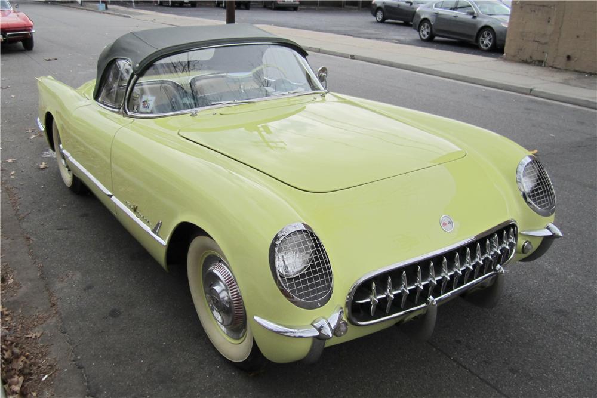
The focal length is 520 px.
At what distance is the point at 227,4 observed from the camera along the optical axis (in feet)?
39.5

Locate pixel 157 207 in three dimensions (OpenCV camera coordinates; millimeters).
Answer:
(-765, 45, 2793)

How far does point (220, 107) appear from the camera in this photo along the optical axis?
11.4ft

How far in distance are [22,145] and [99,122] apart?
305cm

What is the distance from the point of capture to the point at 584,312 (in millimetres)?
3021

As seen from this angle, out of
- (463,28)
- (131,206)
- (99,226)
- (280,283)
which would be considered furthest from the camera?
(463,28)

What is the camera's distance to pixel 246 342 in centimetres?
242

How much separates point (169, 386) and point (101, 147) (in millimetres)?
1729

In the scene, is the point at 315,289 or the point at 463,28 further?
the point at 463,28

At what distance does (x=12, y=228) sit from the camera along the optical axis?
404 centimetres

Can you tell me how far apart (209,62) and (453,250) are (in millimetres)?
2130

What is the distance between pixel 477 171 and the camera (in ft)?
9.37

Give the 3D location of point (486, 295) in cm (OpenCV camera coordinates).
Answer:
(98, 50, 267)

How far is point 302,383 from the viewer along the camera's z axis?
2.49 metres

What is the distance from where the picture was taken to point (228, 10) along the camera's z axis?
39.3ft

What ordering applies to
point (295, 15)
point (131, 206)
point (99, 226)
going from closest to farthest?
point (131, 206) → point (99, 226) → point (295, 15)

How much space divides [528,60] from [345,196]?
39.5 feet

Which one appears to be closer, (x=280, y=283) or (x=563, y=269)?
(x=280, y=283)

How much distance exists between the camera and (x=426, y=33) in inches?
653

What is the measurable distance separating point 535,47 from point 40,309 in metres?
12.6

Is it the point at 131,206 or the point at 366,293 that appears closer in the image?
the point at 366,293

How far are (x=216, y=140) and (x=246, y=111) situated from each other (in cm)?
54

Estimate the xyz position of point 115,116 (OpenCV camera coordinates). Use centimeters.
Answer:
(-127, -57, 357)
